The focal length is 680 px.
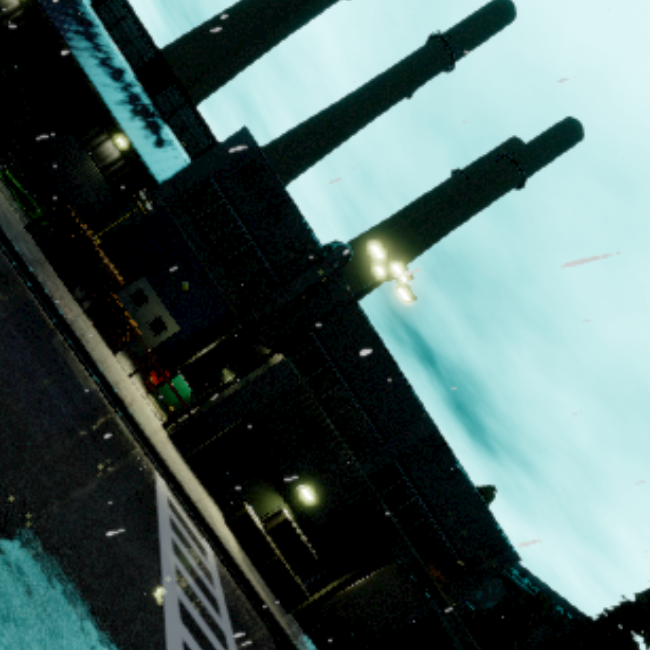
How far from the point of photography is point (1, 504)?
23.0 feet

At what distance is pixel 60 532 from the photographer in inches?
325

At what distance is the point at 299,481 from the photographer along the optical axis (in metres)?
24.5

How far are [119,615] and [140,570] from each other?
225 centimetres

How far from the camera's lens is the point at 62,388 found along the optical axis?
13.4 metres

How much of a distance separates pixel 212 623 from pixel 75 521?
5.42 metres

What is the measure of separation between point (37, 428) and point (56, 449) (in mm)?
520

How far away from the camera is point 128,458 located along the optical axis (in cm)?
1545

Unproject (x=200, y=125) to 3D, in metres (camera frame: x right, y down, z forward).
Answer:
(-7.84, -11.93, 40.34)

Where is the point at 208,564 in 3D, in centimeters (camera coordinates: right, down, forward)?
(-308, 610, 1682)

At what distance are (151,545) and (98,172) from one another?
2860 cm

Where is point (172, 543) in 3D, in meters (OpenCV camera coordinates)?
(-3.42, 4.79, 14.33)

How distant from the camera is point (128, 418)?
18.2 metres

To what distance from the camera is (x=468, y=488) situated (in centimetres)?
3519

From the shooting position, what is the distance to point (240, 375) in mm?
23573

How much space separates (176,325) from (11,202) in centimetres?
958

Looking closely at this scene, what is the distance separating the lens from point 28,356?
12.4 metres
